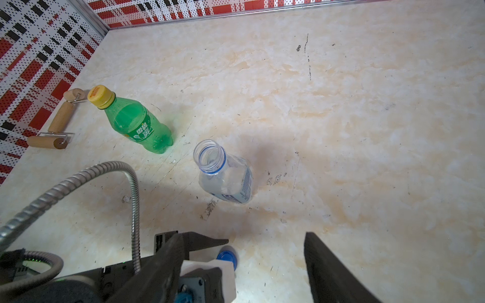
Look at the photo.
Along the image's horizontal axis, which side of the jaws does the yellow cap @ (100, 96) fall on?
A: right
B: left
B: left
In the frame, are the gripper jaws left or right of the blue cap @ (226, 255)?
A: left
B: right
B: right
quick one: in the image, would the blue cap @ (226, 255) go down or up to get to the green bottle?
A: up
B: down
A: up
